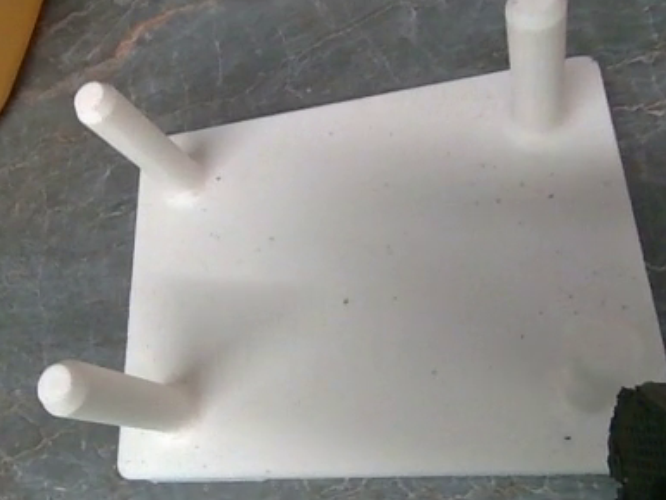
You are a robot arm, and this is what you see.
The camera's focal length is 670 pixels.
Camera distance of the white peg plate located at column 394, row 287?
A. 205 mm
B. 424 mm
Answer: A. 205 mm
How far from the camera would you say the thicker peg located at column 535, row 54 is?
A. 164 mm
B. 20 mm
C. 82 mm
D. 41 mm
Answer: A. 164 mm
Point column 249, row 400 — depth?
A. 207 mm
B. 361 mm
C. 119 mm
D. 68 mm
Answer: A. 207 mm
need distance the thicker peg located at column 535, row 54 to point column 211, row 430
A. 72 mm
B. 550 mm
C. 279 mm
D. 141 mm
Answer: D. 141 mm
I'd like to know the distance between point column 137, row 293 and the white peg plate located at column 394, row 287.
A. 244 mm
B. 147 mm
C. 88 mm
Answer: C. 88 mm
